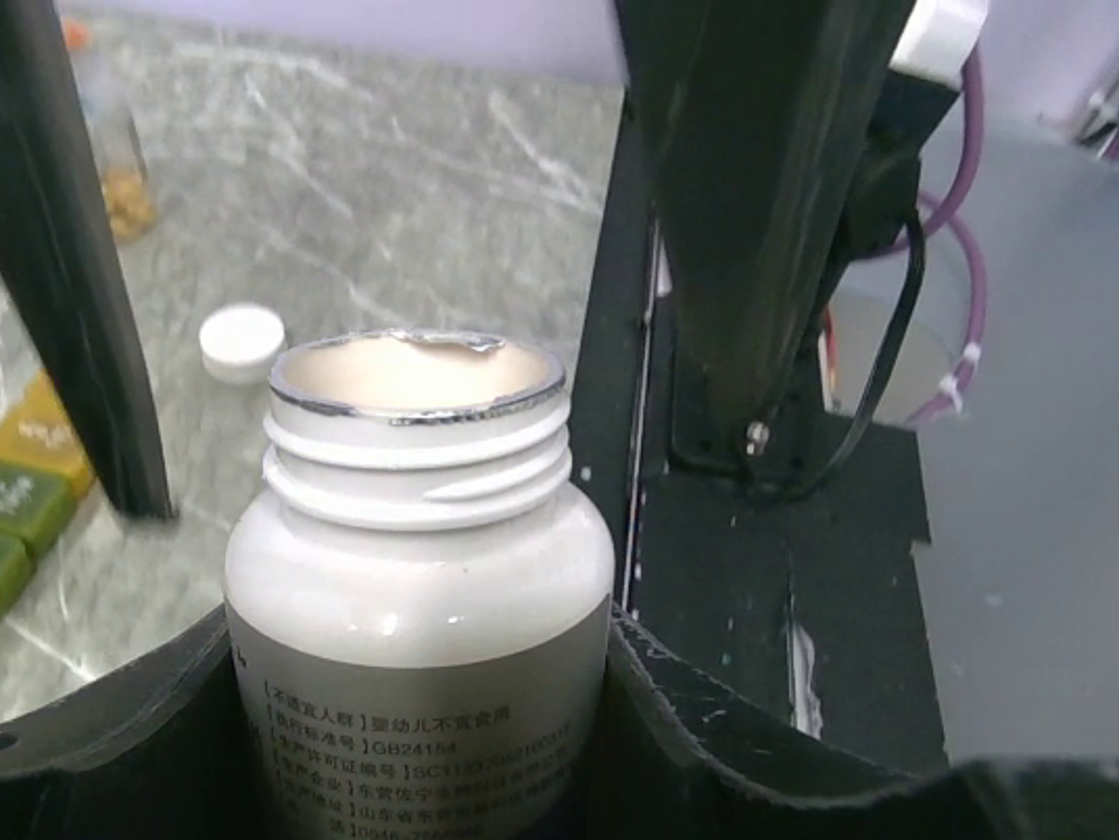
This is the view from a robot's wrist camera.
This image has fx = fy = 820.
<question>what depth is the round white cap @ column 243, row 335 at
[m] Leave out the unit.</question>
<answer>0.376</answer>
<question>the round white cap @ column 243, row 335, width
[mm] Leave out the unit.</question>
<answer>37</answer>
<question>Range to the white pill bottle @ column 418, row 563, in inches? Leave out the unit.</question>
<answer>3.4</answer>
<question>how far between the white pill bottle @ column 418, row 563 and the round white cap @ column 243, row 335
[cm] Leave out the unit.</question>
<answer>31.8</answer>
